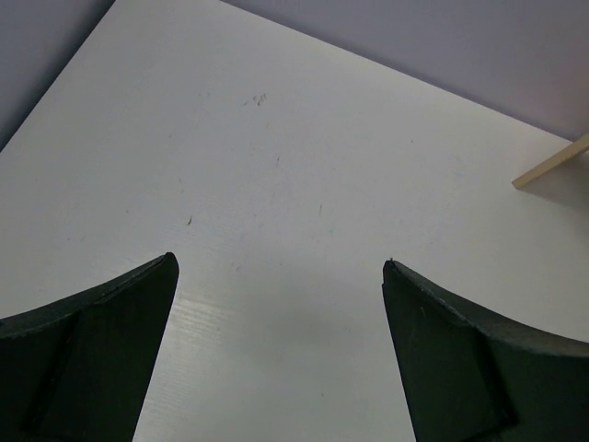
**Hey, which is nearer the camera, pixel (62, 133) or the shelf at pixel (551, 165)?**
pixel (62, 133)

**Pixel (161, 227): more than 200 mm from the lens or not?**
yes

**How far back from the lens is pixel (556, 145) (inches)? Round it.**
26

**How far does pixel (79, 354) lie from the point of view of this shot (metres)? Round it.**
0.08

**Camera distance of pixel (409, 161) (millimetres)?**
546

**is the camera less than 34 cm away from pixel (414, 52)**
no

